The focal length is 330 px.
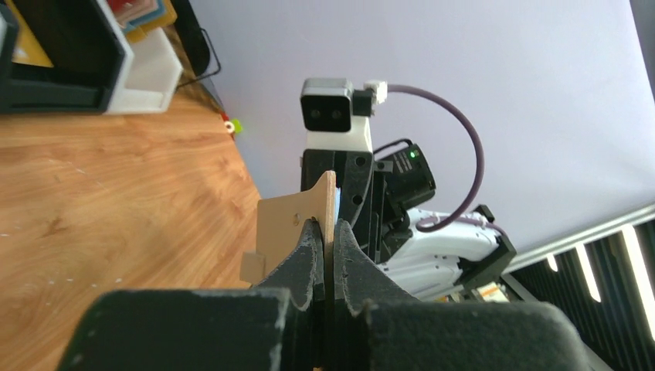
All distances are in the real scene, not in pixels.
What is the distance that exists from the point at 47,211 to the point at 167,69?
0.771 ft

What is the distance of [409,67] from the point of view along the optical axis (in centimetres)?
75.7

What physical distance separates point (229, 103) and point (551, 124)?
2.487ft

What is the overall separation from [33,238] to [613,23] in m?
1.039

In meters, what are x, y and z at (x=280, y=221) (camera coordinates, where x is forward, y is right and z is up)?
(0.174, -0.027, -0.017)

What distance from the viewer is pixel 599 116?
30.05 inches

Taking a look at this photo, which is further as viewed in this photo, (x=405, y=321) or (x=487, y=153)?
(x=487, y=153)

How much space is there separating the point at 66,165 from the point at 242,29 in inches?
22.31

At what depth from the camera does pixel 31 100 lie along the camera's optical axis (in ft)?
0.813

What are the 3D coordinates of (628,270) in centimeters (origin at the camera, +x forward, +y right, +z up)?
(319.5, 285.3, -78.7)

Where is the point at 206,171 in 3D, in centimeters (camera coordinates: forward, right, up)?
(56.6, -21.6, 3.0)

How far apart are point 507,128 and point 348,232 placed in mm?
780

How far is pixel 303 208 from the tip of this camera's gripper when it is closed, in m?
0.015

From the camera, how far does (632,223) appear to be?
803 millimetres

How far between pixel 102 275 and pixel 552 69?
0.901m

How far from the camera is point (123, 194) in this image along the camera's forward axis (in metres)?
0.355

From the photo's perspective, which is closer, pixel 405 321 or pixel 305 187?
pixel 405 321

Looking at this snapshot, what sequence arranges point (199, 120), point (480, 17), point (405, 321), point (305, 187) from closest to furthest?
point (405, 321), point (305, 187), point (199, 120), point (480, 17)

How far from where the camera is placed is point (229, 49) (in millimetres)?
763

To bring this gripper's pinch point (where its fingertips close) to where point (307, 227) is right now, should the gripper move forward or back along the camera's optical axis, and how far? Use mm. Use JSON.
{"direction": "back", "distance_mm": 19}

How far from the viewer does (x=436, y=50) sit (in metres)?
0.746

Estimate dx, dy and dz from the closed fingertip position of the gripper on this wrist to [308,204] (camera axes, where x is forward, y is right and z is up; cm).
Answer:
(0.0, -1.0, 1.0)

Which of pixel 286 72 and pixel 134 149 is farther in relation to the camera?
pixel 286 72

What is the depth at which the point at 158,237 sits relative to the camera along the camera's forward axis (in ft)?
1.248

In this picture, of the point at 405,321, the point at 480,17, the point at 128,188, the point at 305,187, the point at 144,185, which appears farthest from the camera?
the point at 480,17

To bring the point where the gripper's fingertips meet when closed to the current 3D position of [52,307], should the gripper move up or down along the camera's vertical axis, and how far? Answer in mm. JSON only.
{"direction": "down", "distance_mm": 69}

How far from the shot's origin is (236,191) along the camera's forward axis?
0.655 metres
